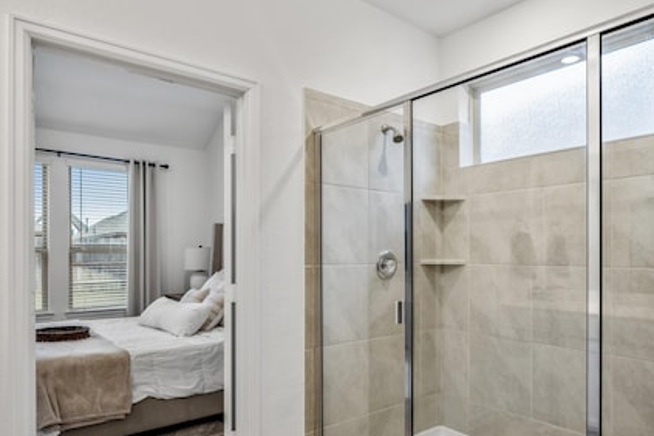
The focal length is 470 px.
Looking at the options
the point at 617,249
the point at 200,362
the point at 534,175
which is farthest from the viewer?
the point at 200,362

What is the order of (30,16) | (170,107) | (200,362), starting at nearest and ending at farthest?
(30,16), (200,362), (170,107)

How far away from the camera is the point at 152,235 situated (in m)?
5.56

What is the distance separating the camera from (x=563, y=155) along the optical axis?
7.09 feet

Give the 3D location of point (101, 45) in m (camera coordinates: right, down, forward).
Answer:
(-0.83, -0.64, 1.96)

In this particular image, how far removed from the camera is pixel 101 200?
5.54 meters

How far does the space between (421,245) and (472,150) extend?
67cm

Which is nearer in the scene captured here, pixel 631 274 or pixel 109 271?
pixel 631 274

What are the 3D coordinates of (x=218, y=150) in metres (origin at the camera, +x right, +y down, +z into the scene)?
(-1.19, -0.74, 5.66)

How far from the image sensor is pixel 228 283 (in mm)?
2317

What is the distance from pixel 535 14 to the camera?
257 centimetres

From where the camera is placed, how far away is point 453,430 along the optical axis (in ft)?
8.14

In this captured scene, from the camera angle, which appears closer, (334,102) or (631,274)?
(631,274)

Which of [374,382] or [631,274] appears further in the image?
[374,382]

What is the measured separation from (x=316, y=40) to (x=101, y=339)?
8.57 ft

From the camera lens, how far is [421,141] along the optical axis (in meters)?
2.31

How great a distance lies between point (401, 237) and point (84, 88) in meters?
3.54

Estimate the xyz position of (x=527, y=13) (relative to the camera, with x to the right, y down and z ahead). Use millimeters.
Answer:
(1132, -1141, 2614)

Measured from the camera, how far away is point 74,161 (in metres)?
5.39

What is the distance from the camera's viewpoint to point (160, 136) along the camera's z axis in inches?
220

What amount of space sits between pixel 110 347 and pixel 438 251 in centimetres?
230

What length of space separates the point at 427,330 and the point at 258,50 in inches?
61.6

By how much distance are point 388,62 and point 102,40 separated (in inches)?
60.0
